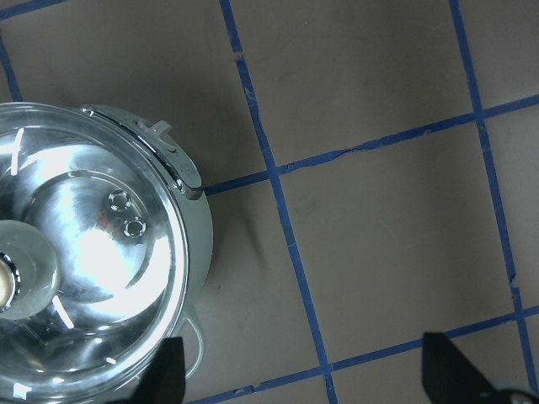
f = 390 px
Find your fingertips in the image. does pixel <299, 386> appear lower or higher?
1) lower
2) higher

1

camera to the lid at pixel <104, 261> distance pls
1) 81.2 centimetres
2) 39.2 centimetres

2

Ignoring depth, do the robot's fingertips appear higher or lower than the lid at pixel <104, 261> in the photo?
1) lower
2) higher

1

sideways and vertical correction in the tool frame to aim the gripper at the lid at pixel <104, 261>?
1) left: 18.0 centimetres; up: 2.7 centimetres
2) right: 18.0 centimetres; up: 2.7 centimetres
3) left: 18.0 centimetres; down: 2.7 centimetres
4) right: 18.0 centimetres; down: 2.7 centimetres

3

